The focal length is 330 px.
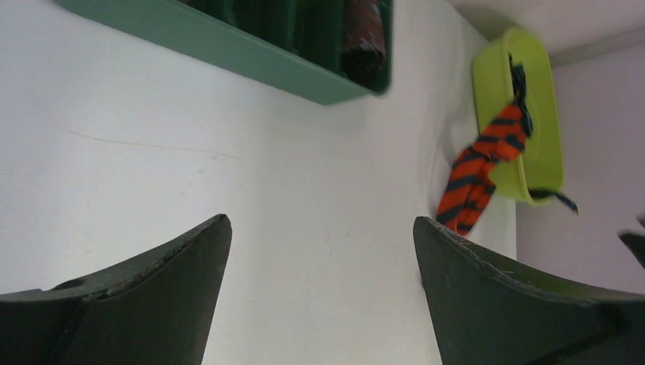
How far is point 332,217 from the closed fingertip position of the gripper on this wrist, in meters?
0.252

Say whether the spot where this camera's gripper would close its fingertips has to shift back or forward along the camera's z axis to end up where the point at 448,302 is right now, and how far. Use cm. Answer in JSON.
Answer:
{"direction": "back", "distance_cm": 4.2}

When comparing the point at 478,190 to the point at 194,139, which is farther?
the point at 478,190

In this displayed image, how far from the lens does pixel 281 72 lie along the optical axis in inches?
12.32

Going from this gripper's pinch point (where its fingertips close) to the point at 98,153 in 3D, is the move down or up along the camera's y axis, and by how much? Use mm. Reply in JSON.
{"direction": "up", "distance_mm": 41}

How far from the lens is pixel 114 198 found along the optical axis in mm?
254

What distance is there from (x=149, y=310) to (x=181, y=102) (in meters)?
0.251

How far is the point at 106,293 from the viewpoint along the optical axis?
6.6cm

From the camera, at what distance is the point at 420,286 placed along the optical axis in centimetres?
50.6

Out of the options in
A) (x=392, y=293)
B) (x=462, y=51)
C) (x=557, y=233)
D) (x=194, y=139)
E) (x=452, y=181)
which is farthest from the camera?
(x=557, y=233)

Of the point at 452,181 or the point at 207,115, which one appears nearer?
the point at 207,115

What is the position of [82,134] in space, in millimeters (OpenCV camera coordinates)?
(-182, -36, 244)

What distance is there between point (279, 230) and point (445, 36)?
0.503 metres

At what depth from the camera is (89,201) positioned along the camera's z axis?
24.4 centimetres

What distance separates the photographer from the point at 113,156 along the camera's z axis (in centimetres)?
25.6

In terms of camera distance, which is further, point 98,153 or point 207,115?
point 207,115

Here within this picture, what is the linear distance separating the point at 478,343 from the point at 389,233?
384 millimetres

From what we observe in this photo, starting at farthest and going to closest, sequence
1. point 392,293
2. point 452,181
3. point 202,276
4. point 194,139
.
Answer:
point 452,181 → point 392,293 → point 194,139 → point 202,276

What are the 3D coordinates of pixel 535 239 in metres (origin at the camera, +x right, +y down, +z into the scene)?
(0.527, 0.141, 0.810)

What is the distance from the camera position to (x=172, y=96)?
288mm

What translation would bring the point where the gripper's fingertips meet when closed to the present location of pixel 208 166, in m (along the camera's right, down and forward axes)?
(-0.106, -0.034, 0.155)

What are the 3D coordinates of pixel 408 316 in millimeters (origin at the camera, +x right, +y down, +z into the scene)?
(123, 198, 483)

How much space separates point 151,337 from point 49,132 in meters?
0.227

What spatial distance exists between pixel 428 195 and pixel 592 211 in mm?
481

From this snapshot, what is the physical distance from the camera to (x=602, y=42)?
0.748 m

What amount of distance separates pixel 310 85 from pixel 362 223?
0.631 feet

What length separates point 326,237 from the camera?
39.1cm
